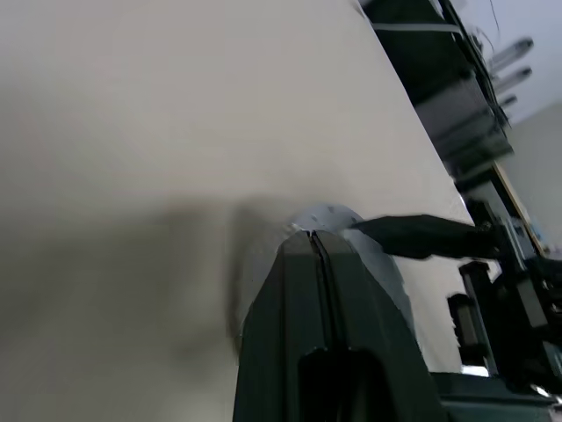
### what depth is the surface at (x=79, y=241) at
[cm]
approximately 11.0 centimeters

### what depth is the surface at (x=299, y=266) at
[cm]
approximately 7.4 centimeters

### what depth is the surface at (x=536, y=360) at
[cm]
approximately 14.9 centimeters

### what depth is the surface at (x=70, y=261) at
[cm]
approximately 10.5 centimeters

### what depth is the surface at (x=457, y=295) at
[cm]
approximately 19.3 centimeters

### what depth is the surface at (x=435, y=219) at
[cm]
approximately 17.3 centimeters

